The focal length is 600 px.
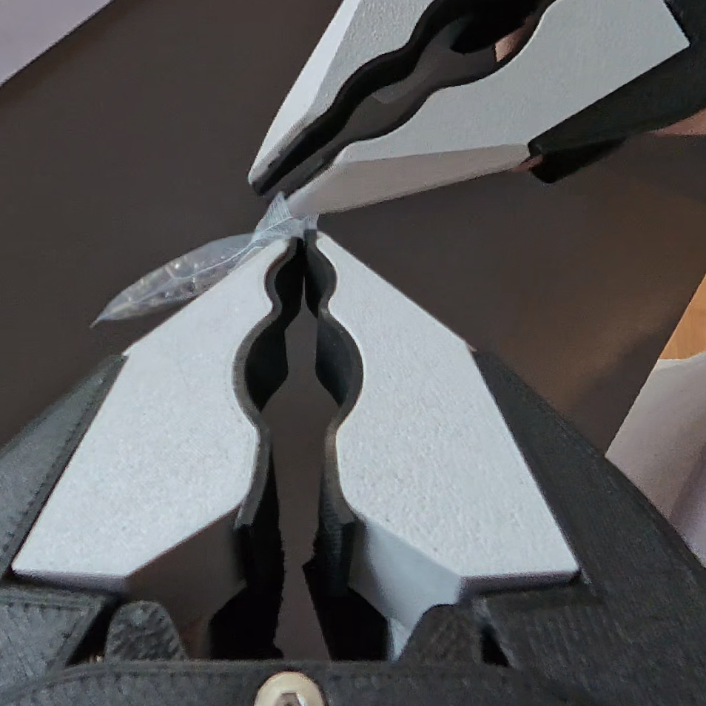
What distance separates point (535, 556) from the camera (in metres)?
0.070

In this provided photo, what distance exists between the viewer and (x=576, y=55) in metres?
0.135

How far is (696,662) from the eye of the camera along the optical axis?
0.063m

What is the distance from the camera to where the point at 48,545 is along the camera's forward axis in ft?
0.222

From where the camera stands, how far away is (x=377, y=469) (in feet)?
0.258

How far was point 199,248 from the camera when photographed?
0.171 meters

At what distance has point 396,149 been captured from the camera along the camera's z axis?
0.139 meters
